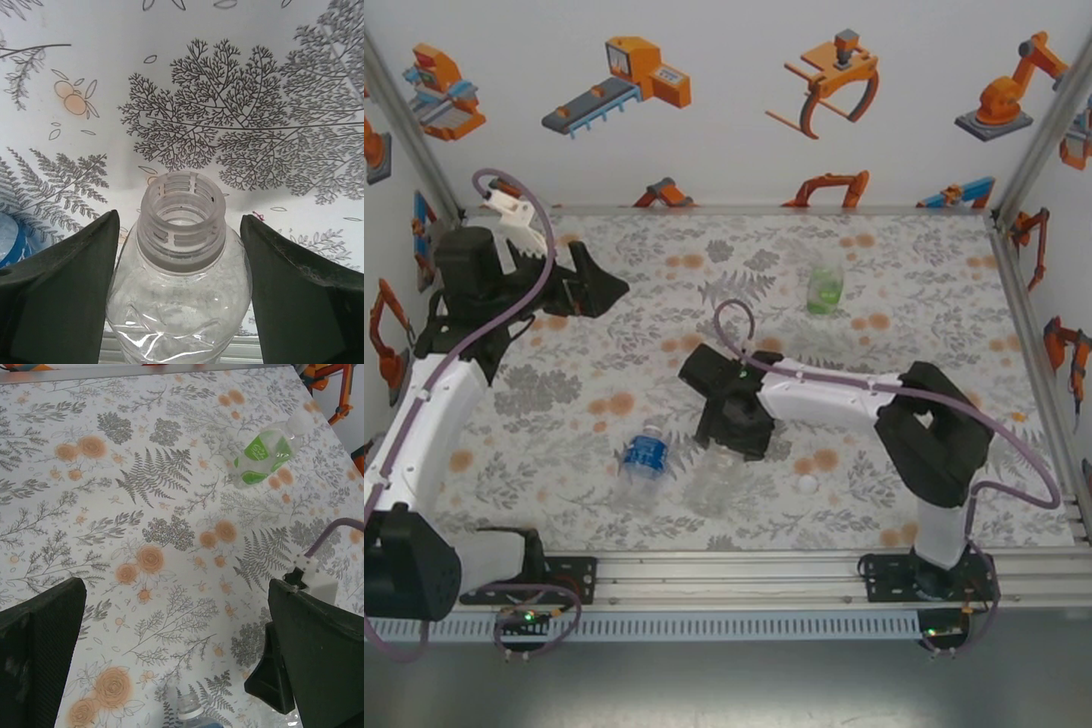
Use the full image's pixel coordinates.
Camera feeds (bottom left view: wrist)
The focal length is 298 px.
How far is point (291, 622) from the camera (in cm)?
11.6
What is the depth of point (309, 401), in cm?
74.9
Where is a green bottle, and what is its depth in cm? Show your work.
Location: (259, 455)
Endpoints: (260, 434), (283, 463)
Apparent size = sqrt((283 - 260)^2 + (463 - 434)^2) = 37 px
Physical size: about 5.8 cm
Depth = focal length * physical size / apparent size = 298 * 5.8 / 37 = 46.7 cm
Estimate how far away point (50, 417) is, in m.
0.443
